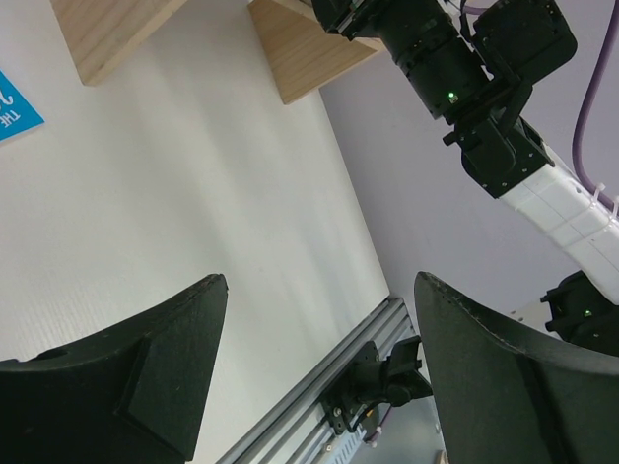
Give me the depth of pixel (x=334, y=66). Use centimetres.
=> Looks like 66.9 centimetres.
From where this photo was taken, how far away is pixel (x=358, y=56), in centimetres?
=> Around 64.3 centimetres.
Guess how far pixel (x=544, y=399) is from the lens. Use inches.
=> Estimated at 2.4 inches.
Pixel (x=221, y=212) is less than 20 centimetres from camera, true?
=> no
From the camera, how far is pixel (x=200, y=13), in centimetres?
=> About 60.3 centimetres.
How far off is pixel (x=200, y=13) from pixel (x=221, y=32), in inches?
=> approx 1.7 inches
